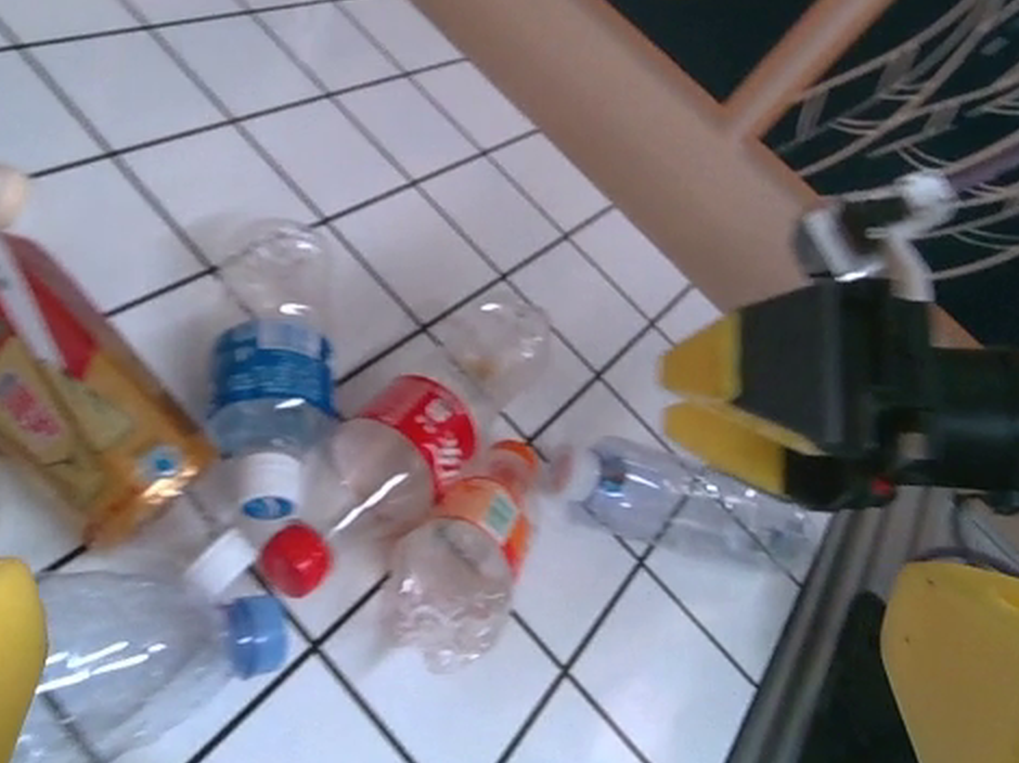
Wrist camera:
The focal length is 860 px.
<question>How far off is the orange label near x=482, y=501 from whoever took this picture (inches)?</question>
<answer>I'd estimate 16.5 inches.</answer>
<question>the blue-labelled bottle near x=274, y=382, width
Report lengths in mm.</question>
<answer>That'd be about 56 millimetres.</answer>
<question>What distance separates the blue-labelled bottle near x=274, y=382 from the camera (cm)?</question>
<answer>40.6 centimetres or so.</answer>
